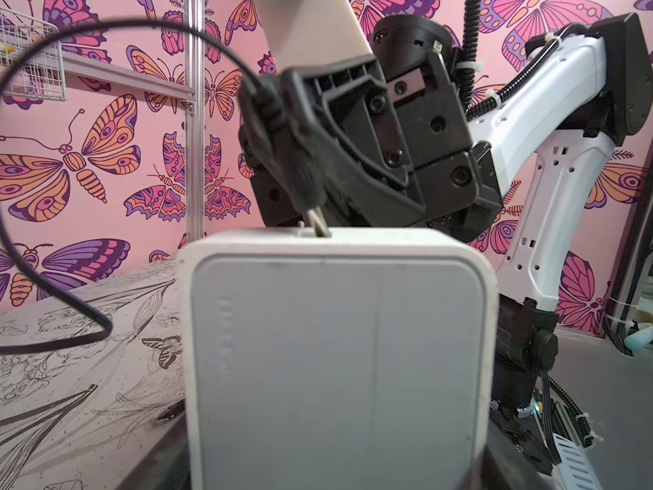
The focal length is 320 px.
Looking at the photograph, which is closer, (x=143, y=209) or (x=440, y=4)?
(x=440, y=4)

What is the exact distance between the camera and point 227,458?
0.078 m

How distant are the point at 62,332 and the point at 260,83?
2.011 feet

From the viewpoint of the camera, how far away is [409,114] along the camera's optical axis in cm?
13.6

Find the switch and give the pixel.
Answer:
(338, 377)

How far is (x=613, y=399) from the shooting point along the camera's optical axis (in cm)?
47.1

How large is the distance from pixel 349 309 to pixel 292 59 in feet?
0.403

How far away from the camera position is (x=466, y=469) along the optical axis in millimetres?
77

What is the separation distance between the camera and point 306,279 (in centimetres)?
7.1

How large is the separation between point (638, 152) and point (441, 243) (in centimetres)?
75.1

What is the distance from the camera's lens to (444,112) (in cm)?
13.2

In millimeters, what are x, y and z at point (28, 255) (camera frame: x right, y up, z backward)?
(-528, -17, -573)

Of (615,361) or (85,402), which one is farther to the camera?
(615,361)

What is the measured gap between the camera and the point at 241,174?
33.96 inches

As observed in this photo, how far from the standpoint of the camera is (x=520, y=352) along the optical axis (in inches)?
14.24

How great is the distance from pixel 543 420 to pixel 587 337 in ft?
1.130

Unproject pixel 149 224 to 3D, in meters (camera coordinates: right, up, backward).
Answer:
(-0.443, 0.049, -0.802)

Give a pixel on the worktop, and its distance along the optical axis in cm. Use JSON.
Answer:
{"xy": [19, 402], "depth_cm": 37.6}

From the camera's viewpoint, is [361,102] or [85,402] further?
[85,402]
